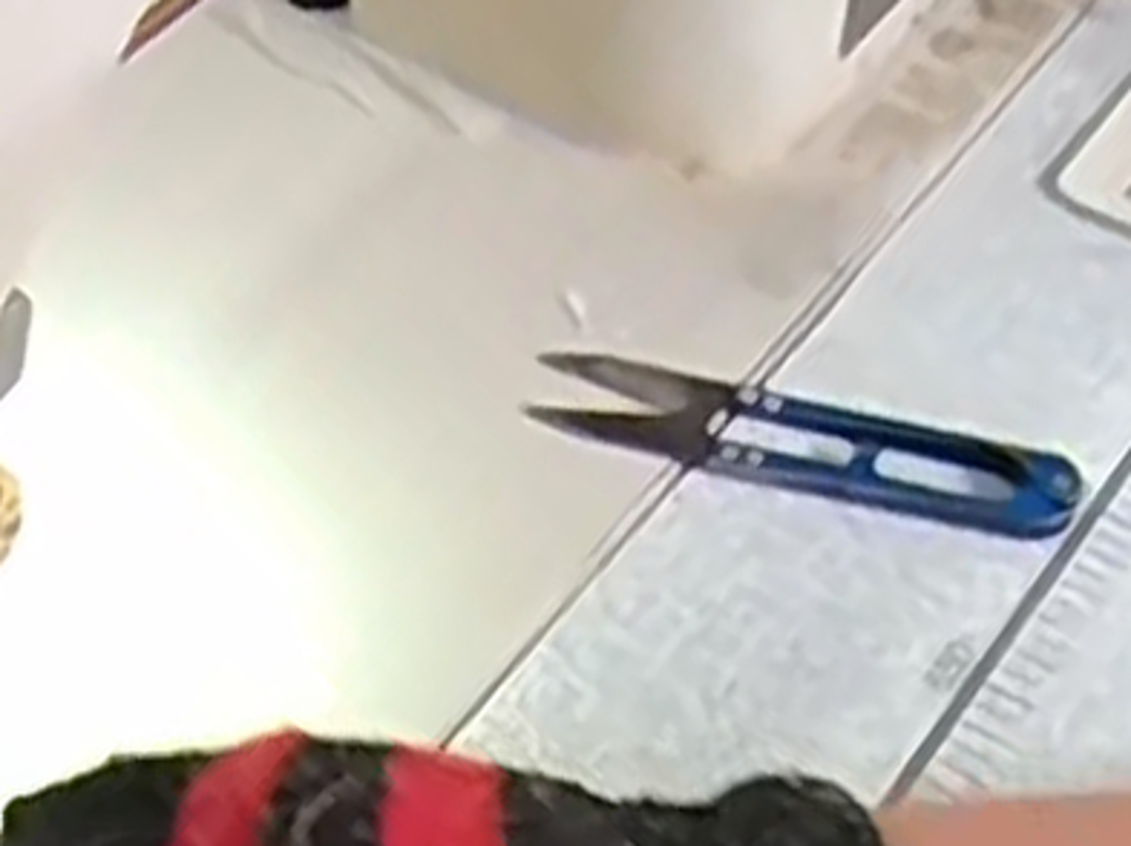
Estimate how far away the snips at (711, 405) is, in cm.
41.0
